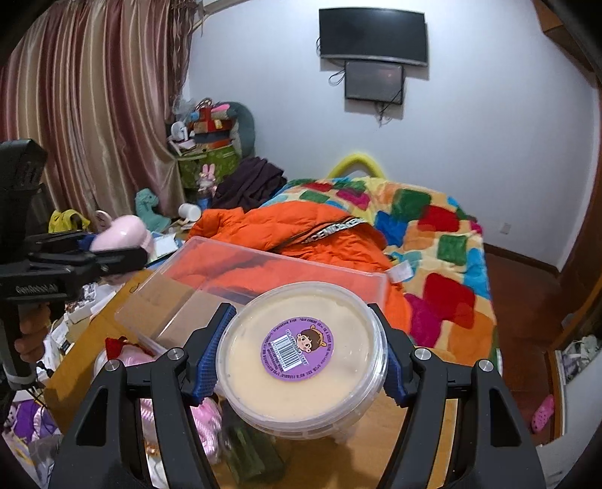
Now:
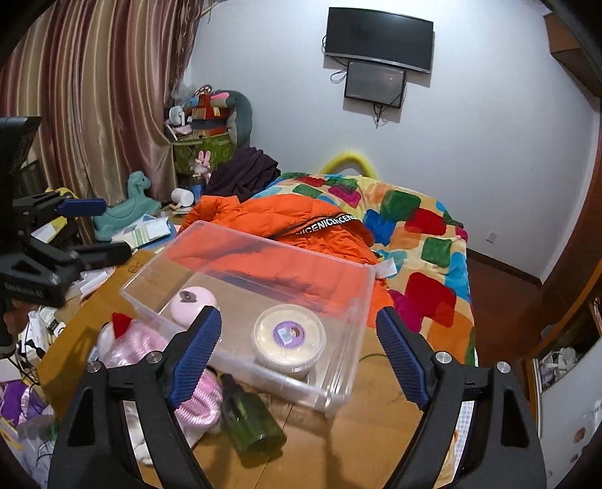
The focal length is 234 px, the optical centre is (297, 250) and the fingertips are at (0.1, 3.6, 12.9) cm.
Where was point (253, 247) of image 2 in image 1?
[256, 261]
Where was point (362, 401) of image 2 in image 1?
[374, 424]
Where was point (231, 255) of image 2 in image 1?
[233, 271]
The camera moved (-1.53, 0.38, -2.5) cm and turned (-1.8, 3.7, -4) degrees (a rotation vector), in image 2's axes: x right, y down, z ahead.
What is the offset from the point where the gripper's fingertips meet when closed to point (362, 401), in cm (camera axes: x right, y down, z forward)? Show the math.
Match in image 1: (374, 424)
Lens distortion: too large to triangulate
Estimated depth: about 21.5 cm
Right of the camera: about 7.4 cm
Down from the camera: about 17.1 cm
From the fingertips = (right, down, depth) - fingertips = (7.4, 17.1, 21.5) - (0.1, 3.6, 12.9) = (7.3, 13.5, 8.6) cm
Between the fingers? no
